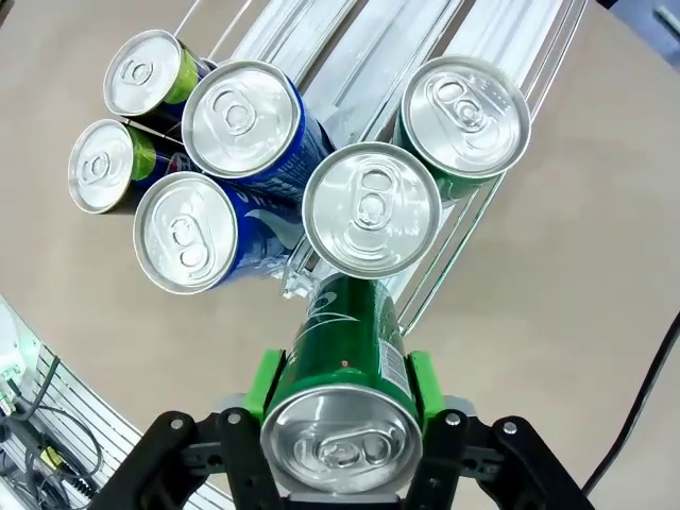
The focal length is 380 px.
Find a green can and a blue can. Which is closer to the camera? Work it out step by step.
Green can: at (341, 430), depth ≈ 10.0 cm
Blue can: at (206, 233), depth ≈ 15.1 cm
Compare the depths: 10.0 < 15.1
Answer: green can
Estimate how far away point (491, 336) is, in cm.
28.0
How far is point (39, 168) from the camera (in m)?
0.323
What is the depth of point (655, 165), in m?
0.248
